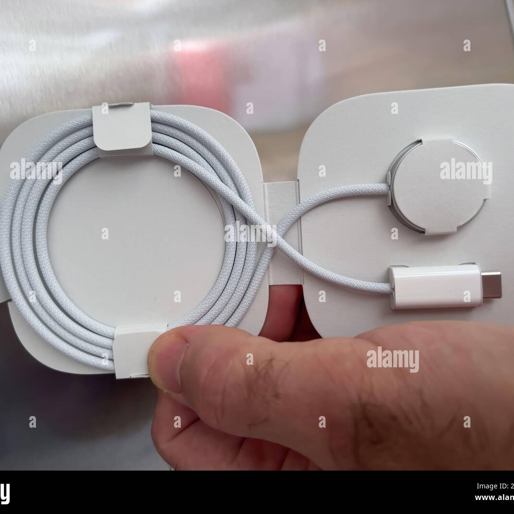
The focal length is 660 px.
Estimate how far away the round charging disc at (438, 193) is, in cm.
19.3
